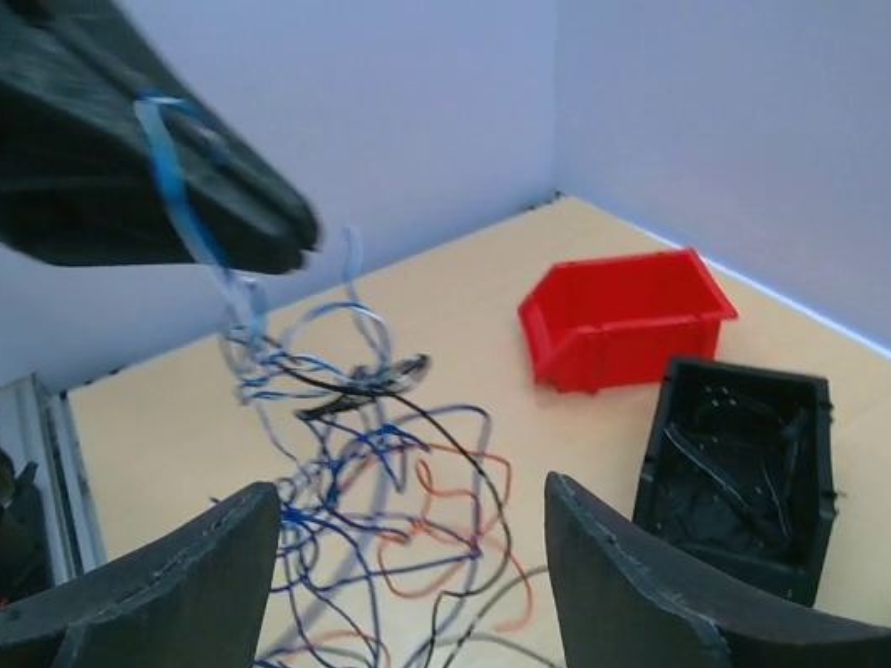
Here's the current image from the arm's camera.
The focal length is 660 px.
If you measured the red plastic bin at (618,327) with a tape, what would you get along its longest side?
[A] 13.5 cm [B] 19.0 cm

[B]

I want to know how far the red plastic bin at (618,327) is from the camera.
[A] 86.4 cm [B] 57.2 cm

[B]

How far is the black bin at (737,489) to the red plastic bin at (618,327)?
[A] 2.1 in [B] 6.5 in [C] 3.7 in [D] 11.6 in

[B]

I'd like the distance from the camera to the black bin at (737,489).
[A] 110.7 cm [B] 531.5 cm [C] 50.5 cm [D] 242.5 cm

[C]

